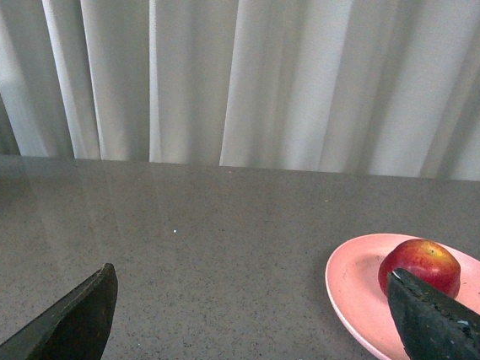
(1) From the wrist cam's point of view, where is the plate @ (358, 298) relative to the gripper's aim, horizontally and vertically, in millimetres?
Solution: right 160, then down 227
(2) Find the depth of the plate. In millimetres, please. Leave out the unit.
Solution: 403
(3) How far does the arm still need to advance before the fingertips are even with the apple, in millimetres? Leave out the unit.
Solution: 208
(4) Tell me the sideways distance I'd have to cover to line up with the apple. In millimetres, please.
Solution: right 209
